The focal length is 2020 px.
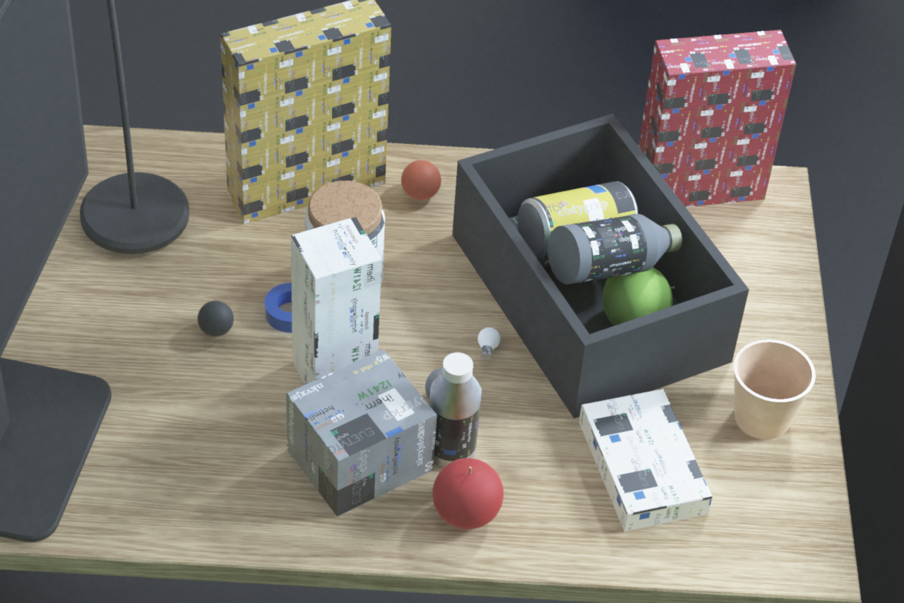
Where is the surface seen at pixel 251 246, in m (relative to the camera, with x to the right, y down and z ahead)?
(-0.231, -0.064, 2.330)

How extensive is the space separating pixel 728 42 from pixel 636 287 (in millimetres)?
309

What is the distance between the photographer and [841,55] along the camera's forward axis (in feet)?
12.496

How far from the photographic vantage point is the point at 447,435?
2.084 metres

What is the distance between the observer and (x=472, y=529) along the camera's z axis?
6.755ft

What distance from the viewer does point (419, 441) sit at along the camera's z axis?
2070mm

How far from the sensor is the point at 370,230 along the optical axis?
220.2 cm

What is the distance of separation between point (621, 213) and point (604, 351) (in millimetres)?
193

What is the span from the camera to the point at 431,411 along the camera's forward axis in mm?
2057

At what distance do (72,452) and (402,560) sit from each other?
365mm

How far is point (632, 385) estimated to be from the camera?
2188 millimetres

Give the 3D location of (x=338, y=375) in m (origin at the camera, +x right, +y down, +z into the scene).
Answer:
(-0.117, 0.076, 2.083)

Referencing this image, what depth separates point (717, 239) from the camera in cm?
237.5

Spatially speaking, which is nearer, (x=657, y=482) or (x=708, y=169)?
(x=657, y=482)

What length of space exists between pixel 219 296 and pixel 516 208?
0.361 metres

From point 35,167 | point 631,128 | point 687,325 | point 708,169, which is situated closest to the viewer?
point 35,167

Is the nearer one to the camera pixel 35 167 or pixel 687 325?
pixel 35 167
